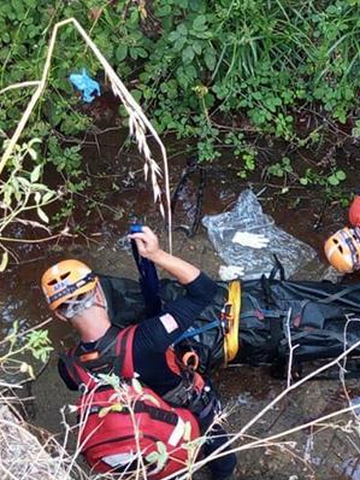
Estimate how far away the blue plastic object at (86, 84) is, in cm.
451.2
